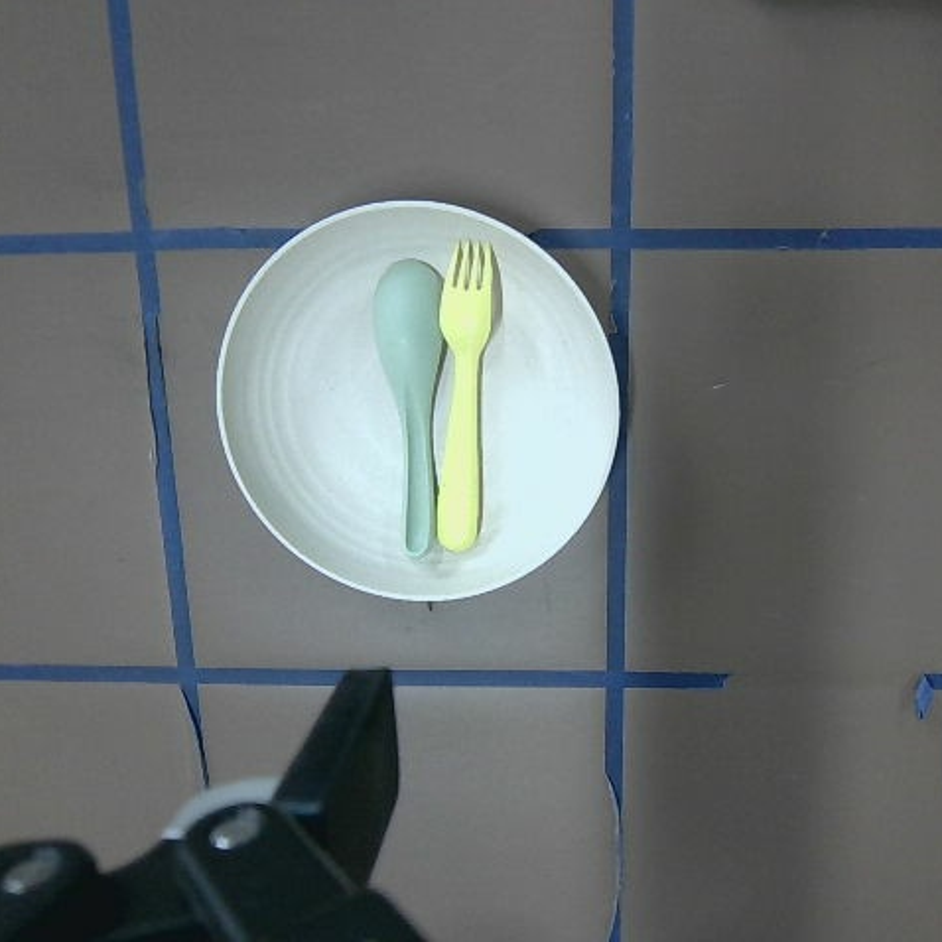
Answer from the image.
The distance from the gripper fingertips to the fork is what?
approx. 323 mm

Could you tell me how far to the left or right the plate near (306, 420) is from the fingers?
left 172 mm

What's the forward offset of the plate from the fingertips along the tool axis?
approx. 319 mm

